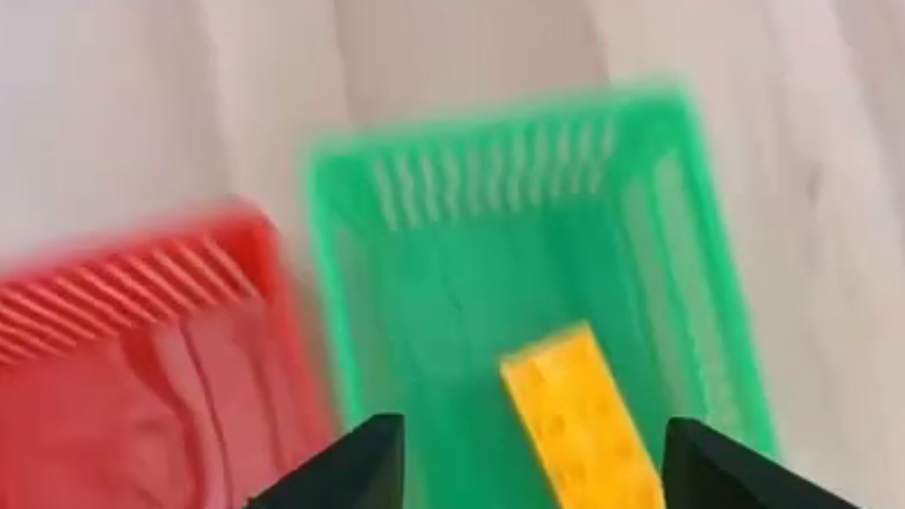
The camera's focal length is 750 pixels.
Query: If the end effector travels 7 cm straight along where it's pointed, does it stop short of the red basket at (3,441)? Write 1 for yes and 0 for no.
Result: 1
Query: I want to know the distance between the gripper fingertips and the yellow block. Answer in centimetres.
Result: 13.7 cm.
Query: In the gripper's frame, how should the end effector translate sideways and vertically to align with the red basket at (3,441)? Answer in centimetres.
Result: 16.9 cm to the left, 6.9 cm down.
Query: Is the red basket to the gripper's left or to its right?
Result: Left.
